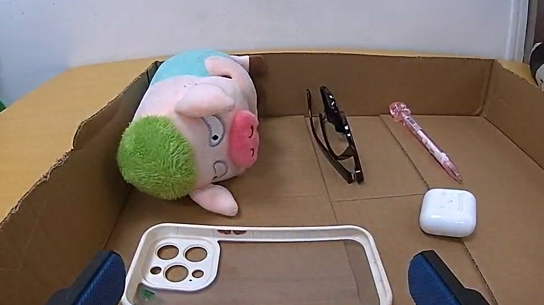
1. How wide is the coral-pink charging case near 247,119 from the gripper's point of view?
I don't see a coral-pink charging case.
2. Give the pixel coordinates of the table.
22,126
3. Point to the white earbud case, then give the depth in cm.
447,212, 21.3 centimeters
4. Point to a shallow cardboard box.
39,215
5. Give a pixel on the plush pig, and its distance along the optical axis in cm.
194,137, 22.9 centimeters
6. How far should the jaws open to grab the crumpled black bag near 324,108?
I'd need a view that shows the crumpled black bag, and this one doesn't.
